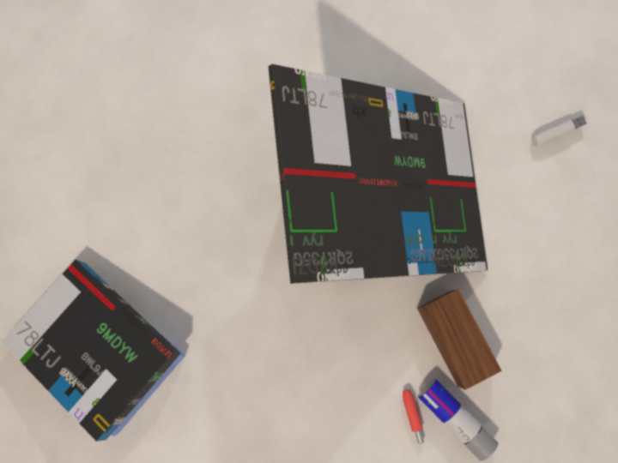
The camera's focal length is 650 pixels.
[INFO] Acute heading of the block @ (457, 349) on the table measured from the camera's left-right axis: 63°
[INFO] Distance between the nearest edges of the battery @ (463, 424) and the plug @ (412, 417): 0.3 cm
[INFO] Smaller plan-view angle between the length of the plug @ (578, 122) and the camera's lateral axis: 24°
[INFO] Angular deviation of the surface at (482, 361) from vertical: 90°
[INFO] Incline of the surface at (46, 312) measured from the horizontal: 11°
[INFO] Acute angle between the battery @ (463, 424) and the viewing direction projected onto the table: 43°
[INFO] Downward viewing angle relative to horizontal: 83°
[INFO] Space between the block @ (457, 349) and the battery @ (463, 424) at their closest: 0.9 cm
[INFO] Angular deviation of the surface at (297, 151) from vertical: 50°
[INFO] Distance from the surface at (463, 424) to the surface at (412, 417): 4.0 cm
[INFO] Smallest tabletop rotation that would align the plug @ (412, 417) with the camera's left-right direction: 75°
